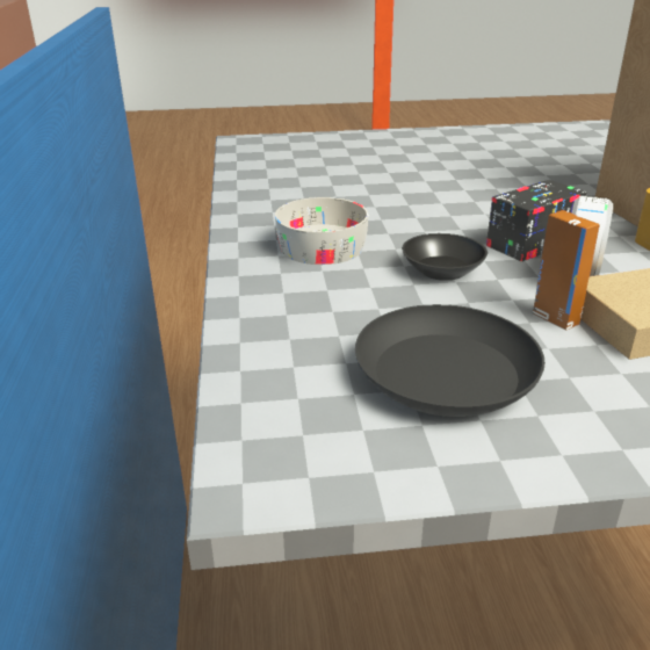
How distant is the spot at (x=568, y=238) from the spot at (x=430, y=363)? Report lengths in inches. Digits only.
6.3

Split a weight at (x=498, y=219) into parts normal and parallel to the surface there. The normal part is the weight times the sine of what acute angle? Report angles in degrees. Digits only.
0

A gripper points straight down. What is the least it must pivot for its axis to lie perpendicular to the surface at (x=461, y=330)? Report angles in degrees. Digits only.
43

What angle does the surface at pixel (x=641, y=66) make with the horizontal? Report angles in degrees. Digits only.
90

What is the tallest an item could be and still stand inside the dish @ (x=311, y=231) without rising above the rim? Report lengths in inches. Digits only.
1.3

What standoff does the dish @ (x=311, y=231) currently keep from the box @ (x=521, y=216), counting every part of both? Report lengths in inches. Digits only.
5.2

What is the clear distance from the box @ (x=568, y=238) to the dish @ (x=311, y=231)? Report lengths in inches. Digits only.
7.8

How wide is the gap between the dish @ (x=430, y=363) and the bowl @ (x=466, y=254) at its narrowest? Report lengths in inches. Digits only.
2.9

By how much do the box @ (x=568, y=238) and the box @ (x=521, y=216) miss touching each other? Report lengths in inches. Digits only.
3.9

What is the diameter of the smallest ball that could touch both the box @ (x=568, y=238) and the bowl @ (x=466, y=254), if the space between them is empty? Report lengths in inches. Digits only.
2.9

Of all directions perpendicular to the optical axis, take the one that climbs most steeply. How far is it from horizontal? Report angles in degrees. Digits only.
59

